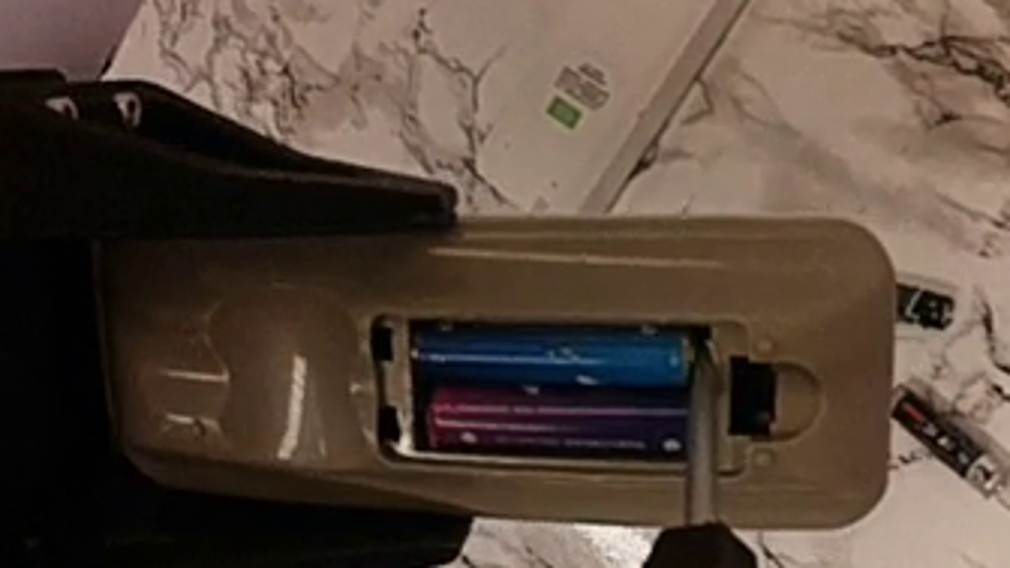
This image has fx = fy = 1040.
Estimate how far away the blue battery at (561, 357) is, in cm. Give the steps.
Actual size ~ 4.1 cm
Edge pixels: (412, 354), (689, 361)
Size in the image = sqrt((689 - 412)**2 + (361 - 354)**2) = 277 px
Depth = focal length * actual size / size in the image = 1040 * 4.1 / 277 = 15.4 cm
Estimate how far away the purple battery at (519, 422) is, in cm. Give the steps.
Actual size ~ 3.9 cm
Edge pixels: (425, 421), (686, 426)
Size in the image = sqrt((686 - 425)**2 + (426 - 421)**2) = 261 px
Depth = focal length * actual size / size in the image = 1040 * 3.9 / 261 = 15.5 cm
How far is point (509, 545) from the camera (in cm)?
35.1
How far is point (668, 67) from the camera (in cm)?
34.8
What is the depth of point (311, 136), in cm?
46.1
